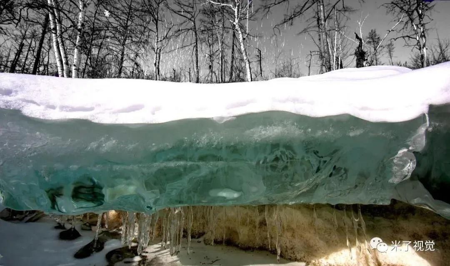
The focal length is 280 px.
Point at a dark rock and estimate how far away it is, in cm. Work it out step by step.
Pixel: (97, 244)
Edge pixels: (75, 257), (117, 232)
Size in pixels = √((117 - 75)² + (257 - 232)²) = 49 px
Physical size ≈ 29.2 cm
Distance from the camera = focal length × physical size / size in pixels = 280 × 29.2 / 49 = 166.9 cm
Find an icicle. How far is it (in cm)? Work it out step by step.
Pixel: (278, 231)
Edge pixels: (277, 205), (278, 261)
Size in pixels = √((278 - 277)² + (261 - 205)²) = 56 px
Physical size ≈ 28.8 cm
Distance from the camera = focal length × physical size / size in pixels = 280 × 28.8 / 56 = 144.0 cm
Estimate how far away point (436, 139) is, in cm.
92.9
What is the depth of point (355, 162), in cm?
97.8
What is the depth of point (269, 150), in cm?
95.4
